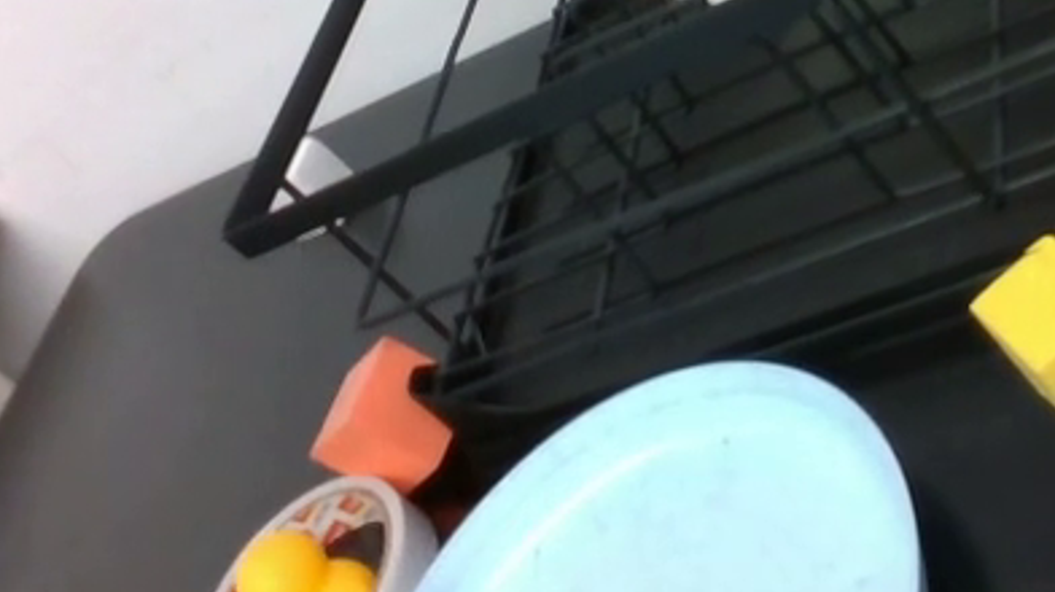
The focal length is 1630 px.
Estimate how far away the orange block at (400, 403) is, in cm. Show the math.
True size ≈ 4.5 cm
Edge pixels: (367, 475), (423, 355)
Size in pixels = √((423 − 367)² + (475 − 355)²) = 132 px
Depth = focal length × true size / size in pixels = 1630 × 4.5 / 132 = 55.6 cm
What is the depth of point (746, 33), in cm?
43.2
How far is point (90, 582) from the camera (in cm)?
65.2
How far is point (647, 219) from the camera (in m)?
0.600
